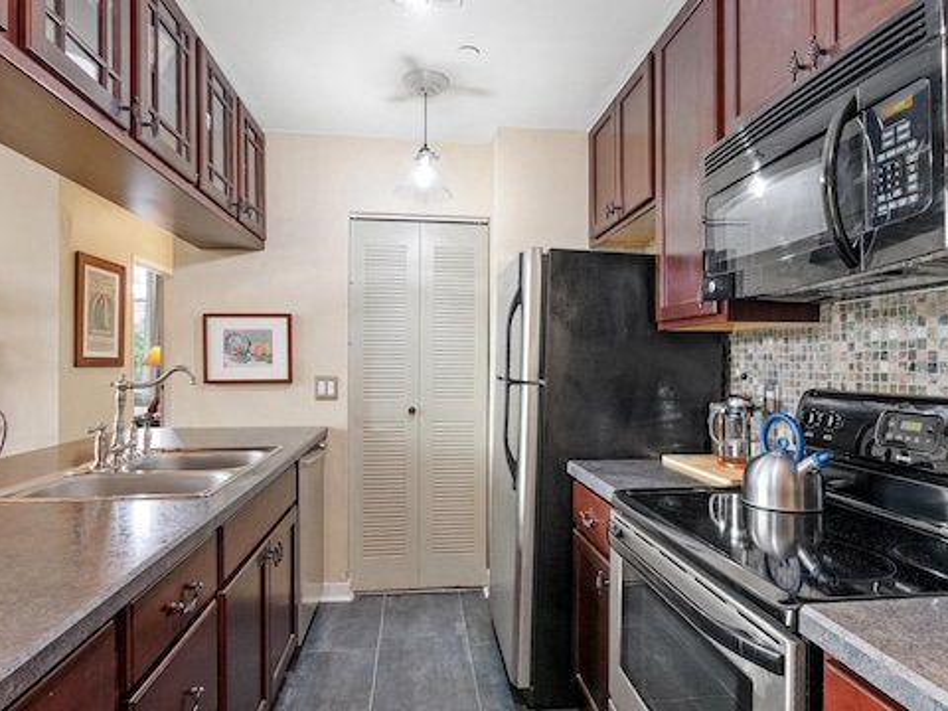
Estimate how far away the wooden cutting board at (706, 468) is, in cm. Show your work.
Edges: (663, 454), (741, 480)
Real size ≈ 25.1 cm
Size in the image = √((741 - 663)² + (480 - 454)²) = 82 px
Focal length ≈ 590 px
Distance = focal length × real size / size in the image = 590 × 25.1 / 82 = 180.6 cm
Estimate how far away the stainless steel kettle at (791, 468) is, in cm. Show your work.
Edges: (784, 413), (784, 513)
Real size ≈ 22.0 cm
Size in the image = 513 - 413 = 100 px
Distance = focal length × real size / size in the image = 590 × 22.0 / 100 = 129.8 cm
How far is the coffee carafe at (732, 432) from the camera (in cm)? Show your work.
Edges: (731, 395), (729, 467)
Real size ≈ 22.3 cm
Size in the image = √((731 - 729)² + (467 - 395)²) = 72 px
Distance = focal length × real size / size in the image = 590 × 22.3 / 72 = 182.7 cm
